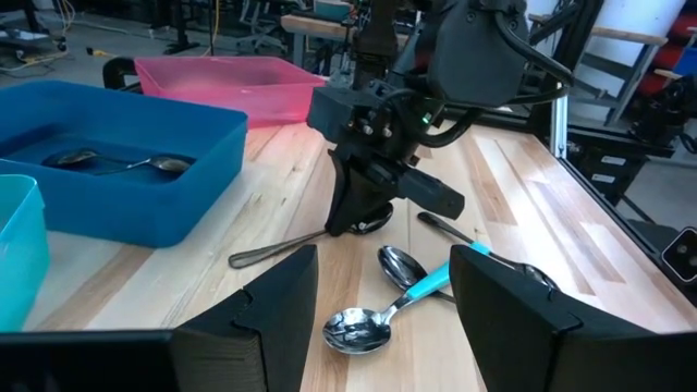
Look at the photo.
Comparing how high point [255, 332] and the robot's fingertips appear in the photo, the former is lower.
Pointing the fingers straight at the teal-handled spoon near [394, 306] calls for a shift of 2 centimetres right and 11 centimetres down.
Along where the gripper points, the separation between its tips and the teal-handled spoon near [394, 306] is 13 centimetres.
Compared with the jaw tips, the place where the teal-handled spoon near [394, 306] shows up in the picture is lower.
